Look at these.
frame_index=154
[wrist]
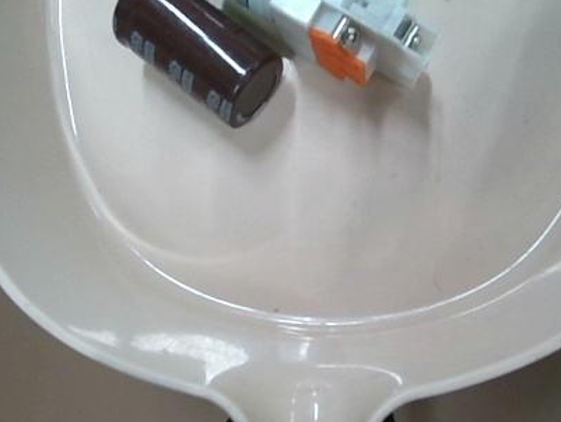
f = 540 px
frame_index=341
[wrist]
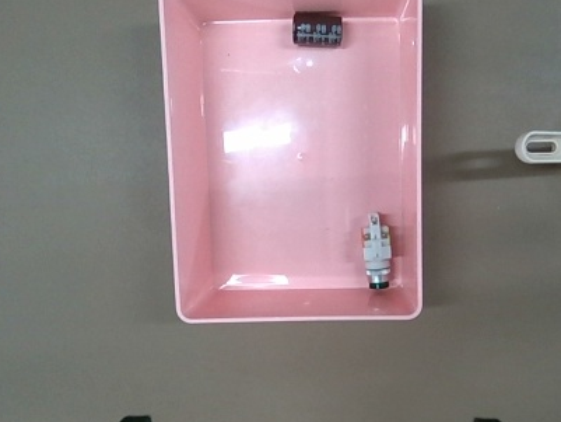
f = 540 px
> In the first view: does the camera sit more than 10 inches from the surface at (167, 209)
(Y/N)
N
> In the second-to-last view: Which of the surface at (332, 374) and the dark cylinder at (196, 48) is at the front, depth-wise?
The surface at (332, 374), it seems.
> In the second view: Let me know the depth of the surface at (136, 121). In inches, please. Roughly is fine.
About 25 inches.
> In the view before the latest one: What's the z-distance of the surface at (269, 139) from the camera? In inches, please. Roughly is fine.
Somewhere near 8 inches.
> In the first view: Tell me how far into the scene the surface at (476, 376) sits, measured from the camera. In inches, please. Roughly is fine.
5 inches.
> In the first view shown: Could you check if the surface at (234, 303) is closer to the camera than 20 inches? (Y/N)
Y
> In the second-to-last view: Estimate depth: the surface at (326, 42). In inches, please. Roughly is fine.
It's about 8 inches away.
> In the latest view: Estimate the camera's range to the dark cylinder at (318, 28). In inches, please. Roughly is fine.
I'd estimate 23 inches.
